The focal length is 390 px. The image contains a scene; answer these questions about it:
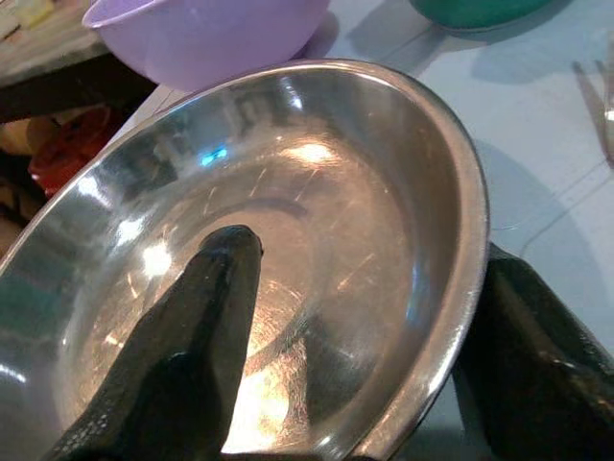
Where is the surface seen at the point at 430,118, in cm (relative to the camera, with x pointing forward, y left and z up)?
(10.2, -3.2, 2.8)

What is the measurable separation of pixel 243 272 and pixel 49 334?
4.81 inches

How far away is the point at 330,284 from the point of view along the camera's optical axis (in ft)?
0.40

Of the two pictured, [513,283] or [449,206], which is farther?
[449,206]

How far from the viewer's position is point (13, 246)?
0.16m

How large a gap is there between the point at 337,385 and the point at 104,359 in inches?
4.06

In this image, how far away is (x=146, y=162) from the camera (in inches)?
7.12

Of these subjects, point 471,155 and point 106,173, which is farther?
point 106,173

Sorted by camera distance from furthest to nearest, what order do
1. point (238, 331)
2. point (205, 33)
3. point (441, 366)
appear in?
1. point (205, 33)
2. point (238, 331)
3. point (441, 366)

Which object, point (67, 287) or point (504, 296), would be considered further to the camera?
point (67, 287)

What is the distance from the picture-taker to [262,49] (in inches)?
7.33

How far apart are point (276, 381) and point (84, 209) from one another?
124mm

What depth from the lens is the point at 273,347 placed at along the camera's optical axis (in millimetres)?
118

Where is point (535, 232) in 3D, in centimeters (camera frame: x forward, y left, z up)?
(10.3, -6.1, -0.2)

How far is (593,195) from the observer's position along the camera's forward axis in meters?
0.10

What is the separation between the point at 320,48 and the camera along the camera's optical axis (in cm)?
21.6

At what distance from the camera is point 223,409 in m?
0.07

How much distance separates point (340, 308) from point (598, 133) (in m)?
0.09

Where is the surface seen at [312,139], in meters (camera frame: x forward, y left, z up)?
(0.161, -0.002, 0.035)

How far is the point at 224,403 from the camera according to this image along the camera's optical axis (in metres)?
0.07

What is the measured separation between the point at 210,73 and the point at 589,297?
0.18 meters

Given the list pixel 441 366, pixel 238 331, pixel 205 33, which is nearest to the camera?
pixel 441 366

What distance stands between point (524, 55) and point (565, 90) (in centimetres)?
2.6
